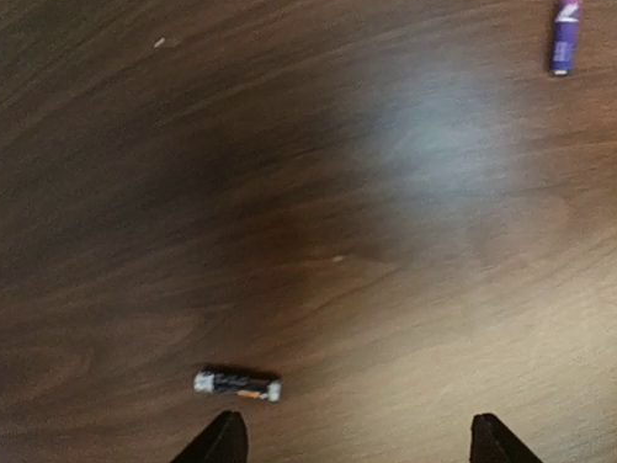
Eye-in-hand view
Prompt: how far from the tiny bluish-purple cylinder battery near (568, 17) are the gripper tips right now
Response: 19.8 centimeters

